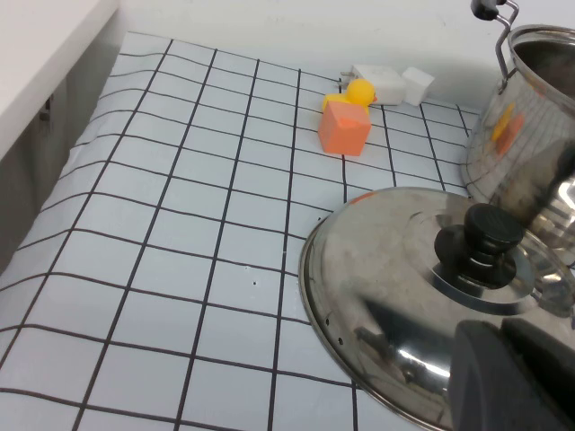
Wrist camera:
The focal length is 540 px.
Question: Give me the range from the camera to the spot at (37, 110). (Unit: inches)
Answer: The depth is 18.1 in.

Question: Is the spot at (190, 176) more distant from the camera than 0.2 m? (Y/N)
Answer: Y

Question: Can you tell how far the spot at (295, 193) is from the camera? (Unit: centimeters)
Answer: Maybe 46.3 cm.

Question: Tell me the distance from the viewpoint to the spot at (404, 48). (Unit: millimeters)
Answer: About 649 mm.

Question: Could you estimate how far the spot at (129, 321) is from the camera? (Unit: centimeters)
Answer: Roughly 32.7 cm from the viewpoint.

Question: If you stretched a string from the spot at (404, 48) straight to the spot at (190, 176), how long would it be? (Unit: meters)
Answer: approx 0.343 m

